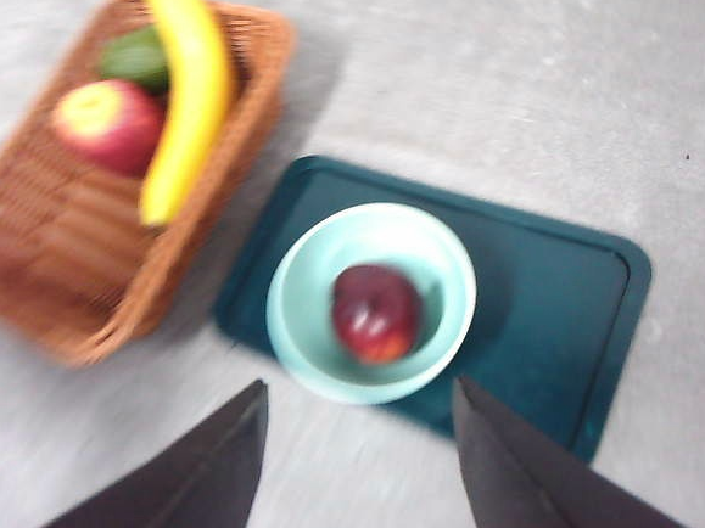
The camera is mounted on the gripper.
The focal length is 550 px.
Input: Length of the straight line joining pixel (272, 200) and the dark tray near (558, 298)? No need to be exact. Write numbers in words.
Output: two hundred twenty millimetres
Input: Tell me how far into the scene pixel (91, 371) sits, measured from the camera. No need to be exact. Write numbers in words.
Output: four hundred eleven millimetres
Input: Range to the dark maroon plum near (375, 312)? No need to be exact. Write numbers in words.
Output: three hundred nineteen millimetres
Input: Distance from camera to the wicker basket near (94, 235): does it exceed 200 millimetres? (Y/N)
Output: Y
